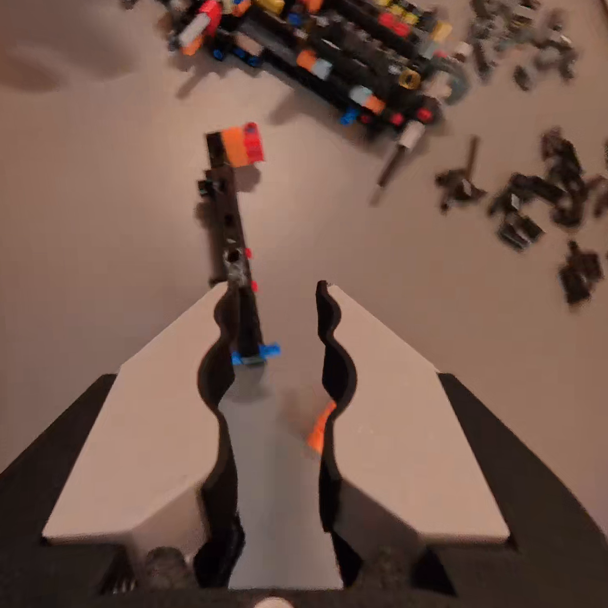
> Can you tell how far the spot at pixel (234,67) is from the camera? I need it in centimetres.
Maybe 23.0 centimetres.
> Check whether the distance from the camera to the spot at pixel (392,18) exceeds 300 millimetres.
no
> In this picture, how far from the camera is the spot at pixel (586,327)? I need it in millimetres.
Approximately 236 millimetres.
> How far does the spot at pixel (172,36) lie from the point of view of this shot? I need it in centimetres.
About 22.1 centimetres.
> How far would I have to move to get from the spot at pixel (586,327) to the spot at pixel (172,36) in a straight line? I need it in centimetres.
Close to 26.1 centimetres.
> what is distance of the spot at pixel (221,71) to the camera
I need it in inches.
About 9.0 inches.
